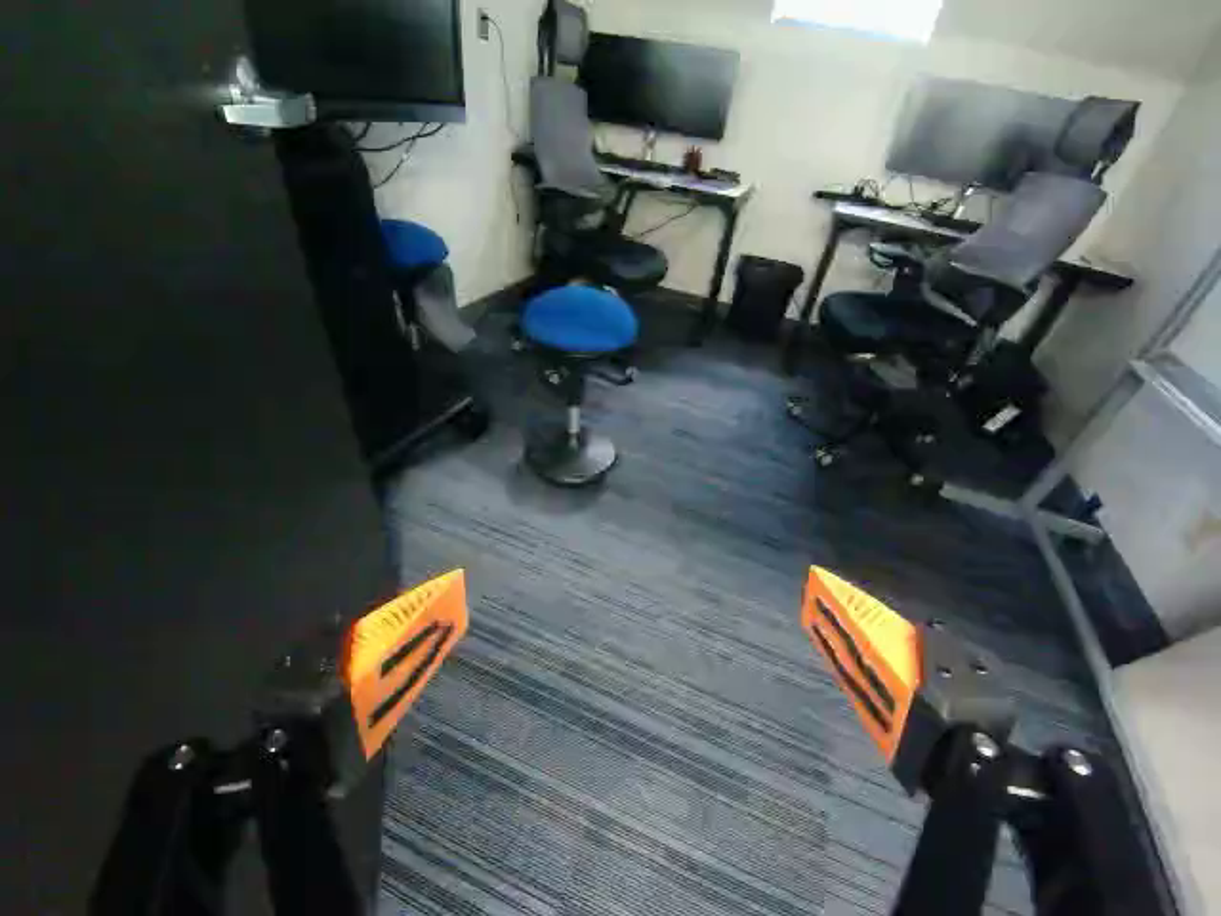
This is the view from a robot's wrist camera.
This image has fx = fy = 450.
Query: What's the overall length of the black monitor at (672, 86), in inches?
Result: Roughly 31.1 in.
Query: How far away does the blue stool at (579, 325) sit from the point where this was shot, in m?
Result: Roughly 1.190 m.
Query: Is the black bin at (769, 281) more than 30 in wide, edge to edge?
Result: No.
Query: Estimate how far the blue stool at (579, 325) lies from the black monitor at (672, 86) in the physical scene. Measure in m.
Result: Roughly 1.922 m.
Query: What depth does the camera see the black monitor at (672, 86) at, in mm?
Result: Roughly 2256 mm.
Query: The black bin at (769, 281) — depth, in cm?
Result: Roughly 249.7 cm.
